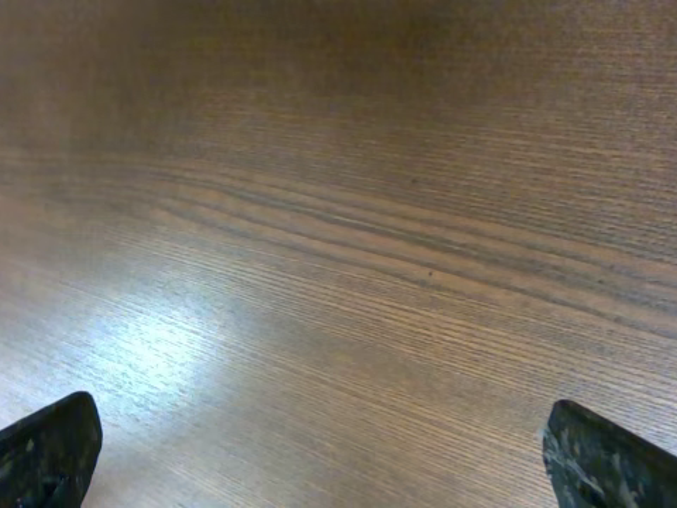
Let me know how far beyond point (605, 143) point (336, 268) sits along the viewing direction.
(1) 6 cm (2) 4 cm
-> 1
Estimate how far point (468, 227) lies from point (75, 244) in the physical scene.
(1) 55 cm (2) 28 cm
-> 2
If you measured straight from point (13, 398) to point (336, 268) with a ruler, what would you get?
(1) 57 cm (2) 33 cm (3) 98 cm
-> 2
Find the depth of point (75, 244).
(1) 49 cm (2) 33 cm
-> 2
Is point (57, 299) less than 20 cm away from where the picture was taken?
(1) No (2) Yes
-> 1
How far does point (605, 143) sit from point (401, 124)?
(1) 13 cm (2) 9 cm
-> 2
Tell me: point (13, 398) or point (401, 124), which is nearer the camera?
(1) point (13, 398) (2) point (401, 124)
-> 2
